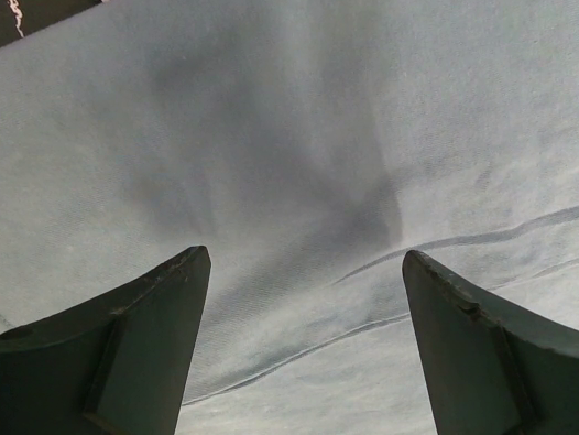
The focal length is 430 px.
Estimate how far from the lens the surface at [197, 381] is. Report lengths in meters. 0.210 meters
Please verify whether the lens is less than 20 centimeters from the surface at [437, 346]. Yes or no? yes
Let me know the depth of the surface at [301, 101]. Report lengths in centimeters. 13.9 centimeters
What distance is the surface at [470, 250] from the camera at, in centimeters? 17.1 centimeters
